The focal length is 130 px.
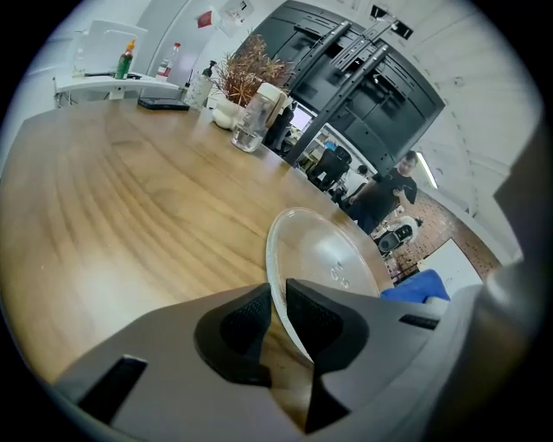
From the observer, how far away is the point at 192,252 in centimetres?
9.5

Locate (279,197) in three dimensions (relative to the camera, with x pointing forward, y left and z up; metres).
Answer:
(0.243, -0.004, 0.043)

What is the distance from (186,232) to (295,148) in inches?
23.53

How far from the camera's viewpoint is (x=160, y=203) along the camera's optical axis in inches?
3.93

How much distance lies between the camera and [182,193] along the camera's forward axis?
0.402 feet

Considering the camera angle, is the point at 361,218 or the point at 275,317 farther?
the point at 361,218

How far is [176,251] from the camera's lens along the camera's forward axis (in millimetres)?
87

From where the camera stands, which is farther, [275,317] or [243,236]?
[243,236]

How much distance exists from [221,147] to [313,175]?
2.340m

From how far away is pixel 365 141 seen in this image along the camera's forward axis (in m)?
0.520

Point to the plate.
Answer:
(332, 254)

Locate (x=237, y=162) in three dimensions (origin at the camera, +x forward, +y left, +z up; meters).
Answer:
(0.236, 0.079, 0.112)

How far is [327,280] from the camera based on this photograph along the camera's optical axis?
0.156 m

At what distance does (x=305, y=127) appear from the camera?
2.301 metres

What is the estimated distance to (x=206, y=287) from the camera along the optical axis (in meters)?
0.085

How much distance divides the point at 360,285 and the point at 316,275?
98mm

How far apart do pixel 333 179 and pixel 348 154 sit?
515 millimetres

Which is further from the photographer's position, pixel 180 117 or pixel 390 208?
pixel 390 208
